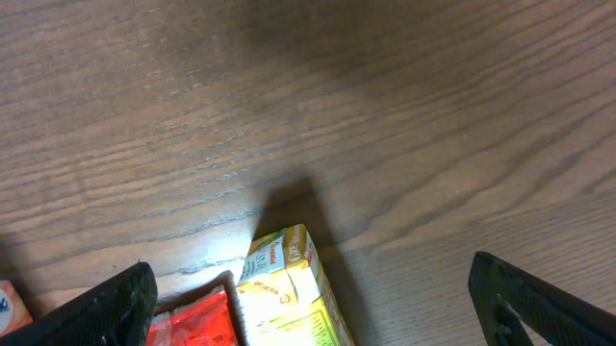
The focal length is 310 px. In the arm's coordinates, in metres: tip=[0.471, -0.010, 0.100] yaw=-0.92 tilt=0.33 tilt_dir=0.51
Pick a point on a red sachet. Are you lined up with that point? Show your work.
Red sachet: pixel (197, 325)
Going straight down, the gripper lands at: (298, 209)
Gap right in the picture ≈ -0.062 m
Gap up in the picture ≈ -0.068 m
Picture right, in the arm's axes = (cos(yaw), sin(yaw)) = (cos(-0.92), sin(-0.92)) = (0.606, -0.796)
Picture up, in the arm's axes = (-sin(yaw), cos(yaw)) = (0.796, 0.606)
Move = gap right × picture right + gap up × picture up = -0.062 × (0.606, -0.796) + (-0.068) × (0.796, 0.606) = (-0.092, 0.008) m
New position = tip + move = (0.471, -0.010) + (-0.092, 0.008) = (0.379, -0.002) m
Length of the move = √((-0.092)² + 0.008²) = 0.092 m
Lined up (within 0.02 m)? 0.092 ≥ 0.02, so no
